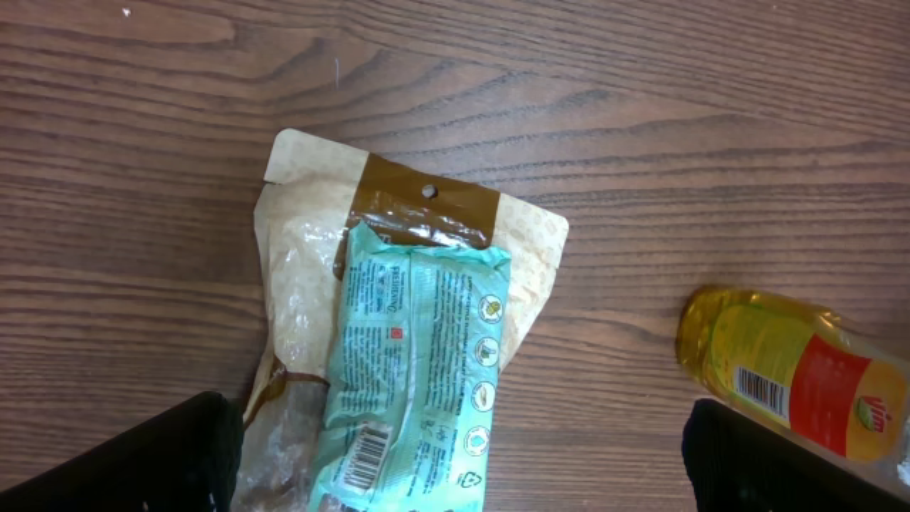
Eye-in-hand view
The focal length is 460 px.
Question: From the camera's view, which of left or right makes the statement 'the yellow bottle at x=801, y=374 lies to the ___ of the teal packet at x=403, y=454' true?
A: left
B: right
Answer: B: right

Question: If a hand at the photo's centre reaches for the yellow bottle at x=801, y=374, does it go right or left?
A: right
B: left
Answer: A: right

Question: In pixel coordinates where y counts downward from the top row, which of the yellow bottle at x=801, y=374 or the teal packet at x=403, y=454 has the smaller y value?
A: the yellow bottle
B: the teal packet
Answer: A: the yellow bottle

